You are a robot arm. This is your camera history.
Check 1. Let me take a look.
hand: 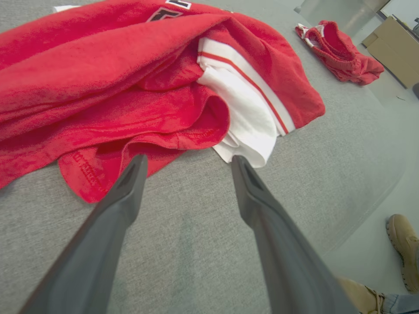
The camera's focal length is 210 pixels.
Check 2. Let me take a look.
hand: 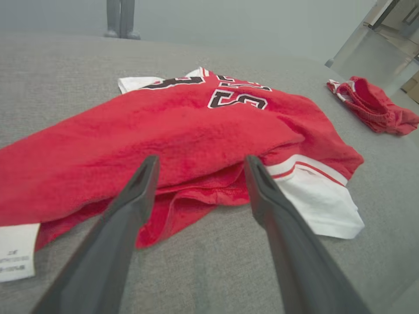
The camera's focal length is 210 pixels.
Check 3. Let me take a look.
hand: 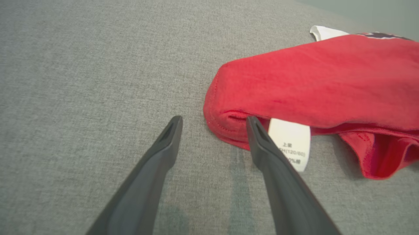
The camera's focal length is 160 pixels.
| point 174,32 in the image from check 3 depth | 172mm |
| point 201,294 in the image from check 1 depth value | 161mm |
